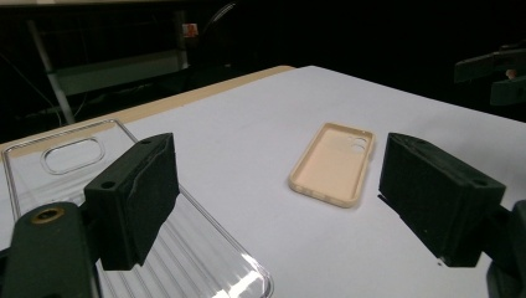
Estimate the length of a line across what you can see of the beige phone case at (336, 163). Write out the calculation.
Real size ≈ 8.1 cm
Endpoints: (303, 154), (365, 172)
Apparent size = √((365 − 303)² + (172 − 154)²) = 65 px
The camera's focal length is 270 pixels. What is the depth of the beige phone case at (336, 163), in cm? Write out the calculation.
Depth = focal length × real size / apparent size = 270 × 8.1 / 65 = 33.6 cm
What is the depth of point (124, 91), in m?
2.047
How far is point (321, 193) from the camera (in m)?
0.298
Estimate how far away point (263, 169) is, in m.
0.346
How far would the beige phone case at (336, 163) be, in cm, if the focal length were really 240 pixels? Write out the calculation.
Depth = focal length × real size / apparent size = 240 × 8.1 / 65 = 29.9 cm
